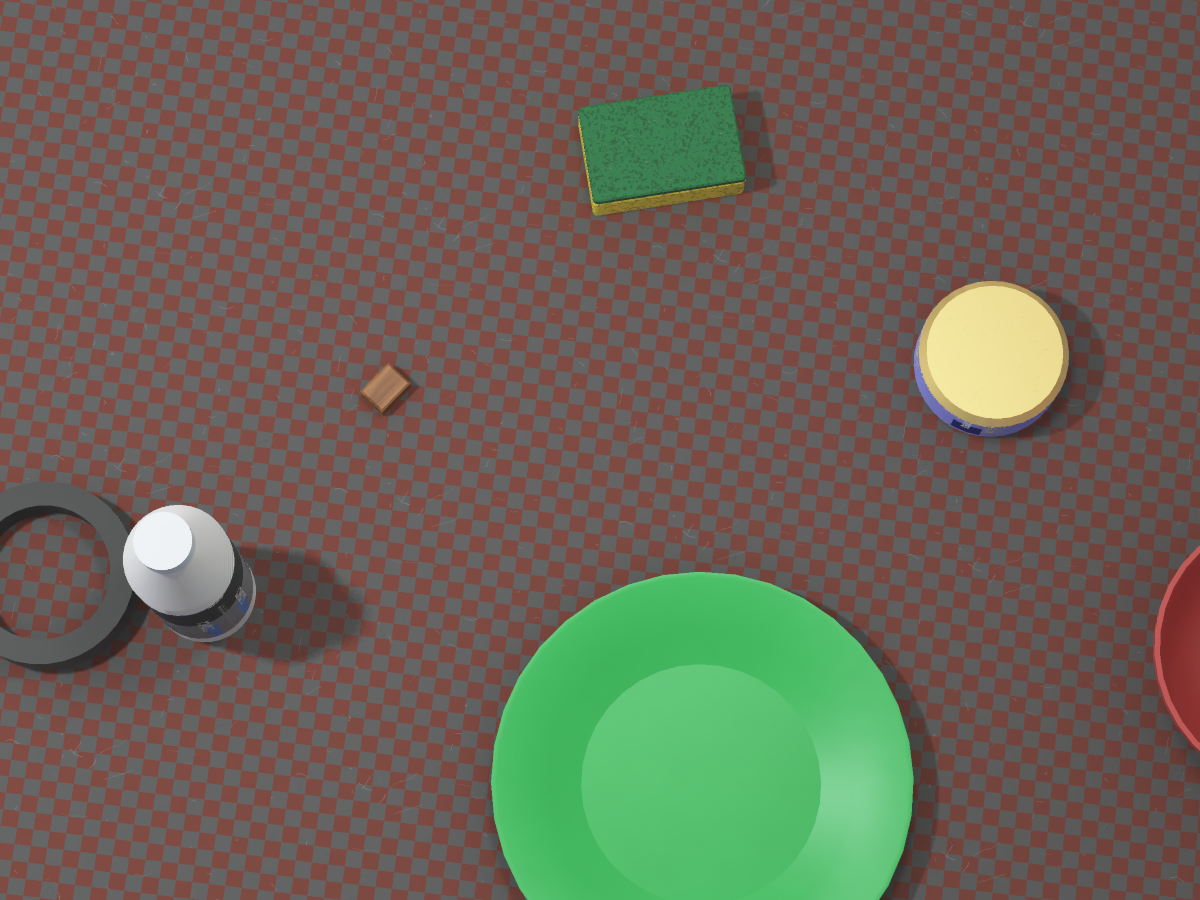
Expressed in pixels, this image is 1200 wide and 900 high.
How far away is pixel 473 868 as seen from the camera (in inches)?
64.26

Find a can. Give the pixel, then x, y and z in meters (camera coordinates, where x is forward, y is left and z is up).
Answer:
(991, 358), at (1.656, -0.221, 0.052)

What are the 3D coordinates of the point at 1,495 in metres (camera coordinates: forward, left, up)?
(1.649, 0.336, -0.026)

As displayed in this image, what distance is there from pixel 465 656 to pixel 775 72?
389mm

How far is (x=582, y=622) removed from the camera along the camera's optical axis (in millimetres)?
1639

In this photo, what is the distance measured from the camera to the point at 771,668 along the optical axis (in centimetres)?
164.8

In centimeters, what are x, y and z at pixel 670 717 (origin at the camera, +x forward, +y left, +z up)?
(164.5, -4.0, -15.0)

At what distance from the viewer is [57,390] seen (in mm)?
1686

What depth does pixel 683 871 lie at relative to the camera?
162.8cm

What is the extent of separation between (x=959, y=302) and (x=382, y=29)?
376 millimetres

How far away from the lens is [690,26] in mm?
1732

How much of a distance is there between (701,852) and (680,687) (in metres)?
0.093

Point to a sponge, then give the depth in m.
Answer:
[661,150], 1.684 m

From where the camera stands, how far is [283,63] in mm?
1726

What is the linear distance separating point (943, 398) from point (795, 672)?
175 mm

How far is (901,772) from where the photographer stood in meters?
1.623
